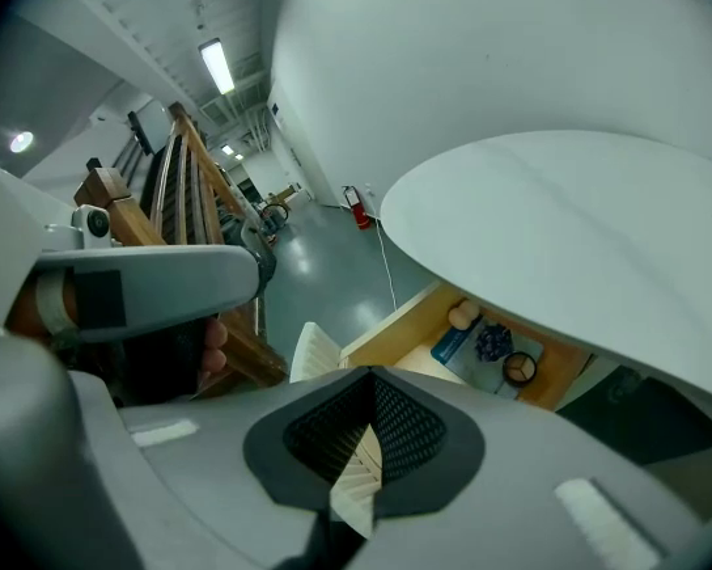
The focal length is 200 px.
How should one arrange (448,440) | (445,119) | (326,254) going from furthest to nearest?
(326,254) > (445,119) > (448,440)

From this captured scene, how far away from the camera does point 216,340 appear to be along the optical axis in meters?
0.101

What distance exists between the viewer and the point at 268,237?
10.157 feet

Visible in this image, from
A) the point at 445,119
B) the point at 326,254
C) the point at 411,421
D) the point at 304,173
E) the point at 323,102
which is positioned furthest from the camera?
the point at 304,173

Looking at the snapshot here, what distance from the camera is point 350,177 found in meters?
1.741

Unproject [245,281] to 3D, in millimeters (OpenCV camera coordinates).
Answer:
(-47, -1, 79)

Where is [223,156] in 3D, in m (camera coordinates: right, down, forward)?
(-3.191, -2.941, 3.735)

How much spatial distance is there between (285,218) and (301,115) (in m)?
2.149

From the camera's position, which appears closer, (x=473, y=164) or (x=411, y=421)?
(x=411, y=421)

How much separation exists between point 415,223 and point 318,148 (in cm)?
232.4

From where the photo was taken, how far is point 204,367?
3.96 inches

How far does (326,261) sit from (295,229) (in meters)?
1.563

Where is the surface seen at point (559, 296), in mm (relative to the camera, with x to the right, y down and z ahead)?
(108, 8, 75)

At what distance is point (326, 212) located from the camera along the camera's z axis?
301.2cm

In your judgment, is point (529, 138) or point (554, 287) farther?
point (529, 138)

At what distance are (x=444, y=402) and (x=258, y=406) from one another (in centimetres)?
7.2

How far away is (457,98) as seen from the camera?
0.451 meters

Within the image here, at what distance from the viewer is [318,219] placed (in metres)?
2.949

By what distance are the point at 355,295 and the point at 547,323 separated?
1.304 metres

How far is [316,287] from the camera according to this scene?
165.6 cm

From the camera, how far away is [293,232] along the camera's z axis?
3.030 m

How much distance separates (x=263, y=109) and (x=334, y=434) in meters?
4.753

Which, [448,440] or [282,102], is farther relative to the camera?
[282,102]
